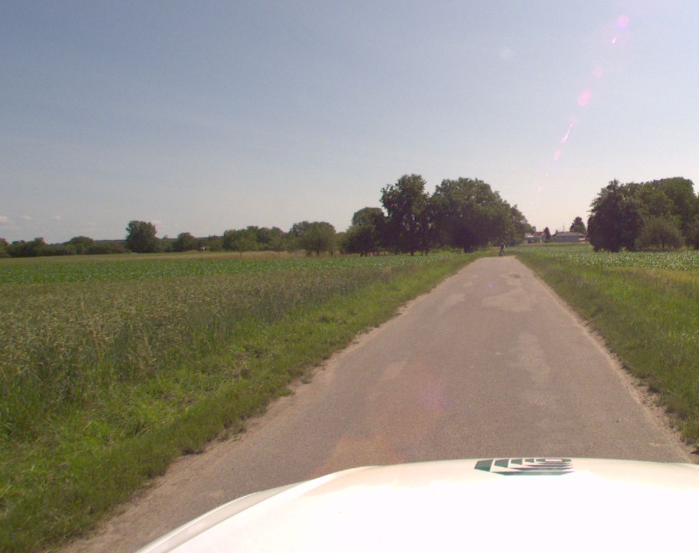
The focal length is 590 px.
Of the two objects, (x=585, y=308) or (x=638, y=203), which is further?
(x=638, y=203)

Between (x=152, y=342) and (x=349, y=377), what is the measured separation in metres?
2.49

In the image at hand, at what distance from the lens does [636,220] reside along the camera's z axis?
7109 cm

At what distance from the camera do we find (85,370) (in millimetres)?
7030

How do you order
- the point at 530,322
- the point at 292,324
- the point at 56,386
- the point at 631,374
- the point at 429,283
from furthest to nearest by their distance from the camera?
the point at 429,283
the point at 292,324
the point at 530,322
the point at 56,386
the point at 631,374

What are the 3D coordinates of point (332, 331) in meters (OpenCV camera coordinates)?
(-0.17, 0.87, 10.13)

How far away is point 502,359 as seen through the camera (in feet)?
24.1

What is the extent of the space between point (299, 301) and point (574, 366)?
25.4 feet

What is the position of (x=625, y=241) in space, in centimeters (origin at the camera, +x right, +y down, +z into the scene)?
(3607, -429, 7142)

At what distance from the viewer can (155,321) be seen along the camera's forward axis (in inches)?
384

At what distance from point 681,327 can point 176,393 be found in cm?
647

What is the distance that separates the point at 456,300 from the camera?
48.8 ft

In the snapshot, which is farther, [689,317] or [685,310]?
[685,310]

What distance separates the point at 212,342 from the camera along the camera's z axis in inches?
354

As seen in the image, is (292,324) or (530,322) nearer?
(530,322)

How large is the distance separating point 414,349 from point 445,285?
12.2 metres

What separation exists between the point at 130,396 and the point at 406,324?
18.5ft

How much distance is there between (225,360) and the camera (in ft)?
28.4

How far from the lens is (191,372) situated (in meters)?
7.77

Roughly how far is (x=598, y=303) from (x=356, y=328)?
175 inches

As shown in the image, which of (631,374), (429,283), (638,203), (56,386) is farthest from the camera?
(638,203)

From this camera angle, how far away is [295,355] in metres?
8.34

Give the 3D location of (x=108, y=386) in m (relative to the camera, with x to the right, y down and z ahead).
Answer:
(-2.29, 1.07, 7.01)
